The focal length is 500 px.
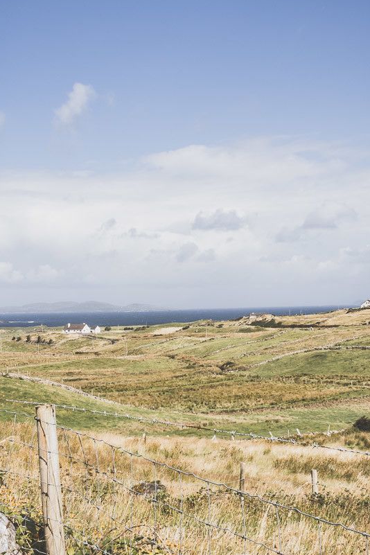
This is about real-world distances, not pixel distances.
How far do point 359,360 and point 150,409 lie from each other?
4227 centimetres

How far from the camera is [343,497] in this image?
1186 centimetres

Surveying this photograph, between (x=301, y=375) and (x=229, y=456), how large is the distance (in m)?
53.5

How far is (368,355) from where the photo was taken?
74.1 meters

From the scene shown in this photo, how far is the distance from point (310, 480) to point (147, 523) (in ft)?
34.1

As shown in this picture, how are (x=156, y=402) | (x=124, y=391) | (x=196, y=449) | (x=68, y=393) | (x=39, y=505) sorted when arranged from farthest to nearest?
(x=124, y=391)
(x=156, y=402)
(x=68, y=393)
(x=196, y=449)
(x=39, y=505)

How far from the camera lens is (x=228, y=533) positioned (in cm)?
620

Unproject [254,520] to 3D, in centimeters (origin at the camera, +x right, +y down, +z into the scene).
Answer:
(124, 435, 834)

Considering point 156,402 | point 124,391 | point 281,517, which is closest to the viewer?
point 281,517

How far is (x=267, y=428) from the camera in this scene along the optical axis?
37588 millimetres

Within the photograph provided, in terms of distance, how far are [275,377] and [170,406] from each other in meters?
24.8

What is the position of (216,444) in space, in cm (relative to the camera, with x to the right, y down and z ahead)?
(150, 802, 2265)

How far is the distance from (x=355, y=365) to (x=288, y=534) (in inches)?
2721

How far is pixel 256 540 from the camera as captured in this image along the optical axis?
5828mm

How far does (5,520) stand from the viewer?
189 inches

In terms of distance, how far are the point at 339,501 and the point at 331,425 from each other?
3004 centimetres

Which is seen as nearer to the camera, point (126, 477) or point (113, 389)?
point (126, 477)

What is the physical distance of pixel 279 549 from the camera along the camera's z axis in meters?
3.67

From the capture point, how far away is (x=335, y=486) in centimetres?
1474

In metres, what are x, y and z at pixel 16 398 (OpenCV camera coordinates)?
(-10.54, 7.69, 29.74)

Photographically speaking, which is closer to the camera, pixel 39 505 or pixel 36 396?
pixel 39 505

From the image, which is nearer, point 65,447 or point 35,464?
point 35,464

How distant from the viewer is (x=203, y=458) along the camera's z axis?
18.2 m
